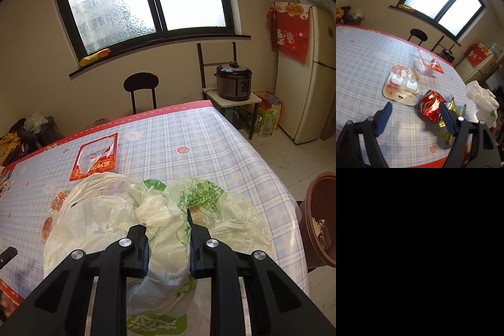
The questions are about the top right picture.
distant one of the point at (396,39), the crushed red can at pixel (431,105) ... the point at (396,39)
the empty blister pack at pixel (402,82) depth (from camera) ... 253 millimeters
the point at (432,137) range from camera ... 201 millimeters
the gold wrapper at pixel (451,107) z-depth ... 212 millimeters
